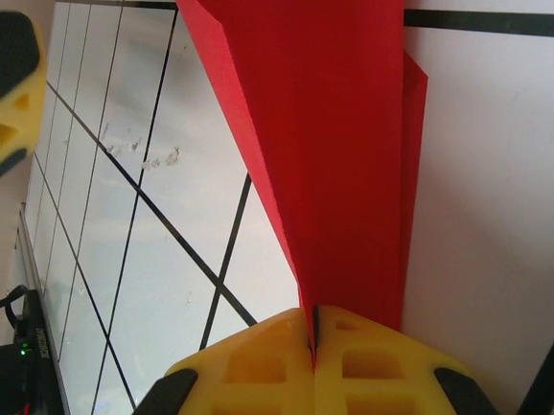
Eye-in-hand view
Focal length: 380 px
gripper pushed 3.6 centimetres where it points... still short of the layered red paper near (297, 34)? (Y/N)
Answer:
N
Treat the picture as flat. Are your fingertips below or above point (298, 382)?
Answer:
above
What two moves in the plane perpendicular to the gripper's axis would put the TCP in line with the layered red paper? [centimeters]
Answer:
left: 0.4 and up: 6.6
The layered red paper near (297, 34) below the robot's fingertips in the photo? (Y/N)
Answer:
N
